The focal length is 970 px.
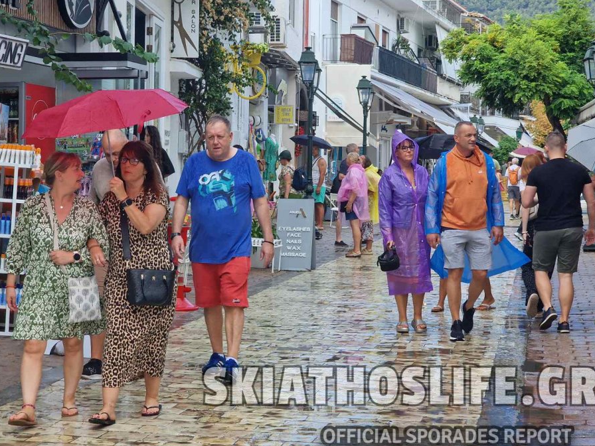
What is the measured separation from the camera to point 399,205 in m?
9.32

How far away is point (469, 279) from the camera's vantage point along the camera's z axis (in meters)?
9.77

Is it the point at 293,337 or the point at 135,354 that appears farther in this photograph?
the point at 293,337

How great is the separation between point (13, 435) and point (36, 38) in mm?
4288

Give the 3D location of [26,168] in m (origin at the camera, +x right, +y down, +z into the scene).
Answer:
(-2.42, -0.49, 8.71)

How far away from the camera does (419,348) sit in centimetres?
850

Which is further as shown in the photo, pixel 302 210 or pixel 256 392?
pixel 302 210

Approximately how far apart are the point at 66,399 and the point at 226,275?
1.56 metres

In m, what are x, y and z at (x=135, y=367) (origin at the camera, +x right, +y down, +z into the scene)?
(-1.00, 0.89, 6.01)

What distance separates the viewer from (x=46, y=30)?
9.00m

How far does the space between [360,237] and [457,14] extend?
41285 mm

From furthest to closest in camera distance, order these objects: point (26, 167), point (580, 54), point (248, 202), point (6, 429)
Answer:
point (580, 54), point (26, 167), point (248, 202), point (6, 429)

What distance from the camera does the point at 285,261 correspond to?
15.1 metres

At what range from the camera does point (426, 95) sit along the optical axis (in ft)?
141

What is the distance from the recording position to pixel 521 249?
18.8 m

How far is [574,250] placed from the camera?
928cm

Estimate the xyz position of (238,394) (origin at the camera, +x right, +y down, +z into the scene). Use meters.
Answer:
(-0.41, 1.19, 6.73)

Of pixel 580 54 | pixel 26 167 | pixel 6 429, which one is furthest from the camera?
pixel 580 54

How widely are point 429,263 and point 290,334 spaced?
59.7 inches

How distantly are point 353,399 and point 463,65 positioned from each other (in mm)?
24972

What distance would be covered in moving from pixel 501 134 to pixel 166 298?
6127 cm

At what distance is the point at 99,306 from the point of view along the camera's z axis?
20.0 ft
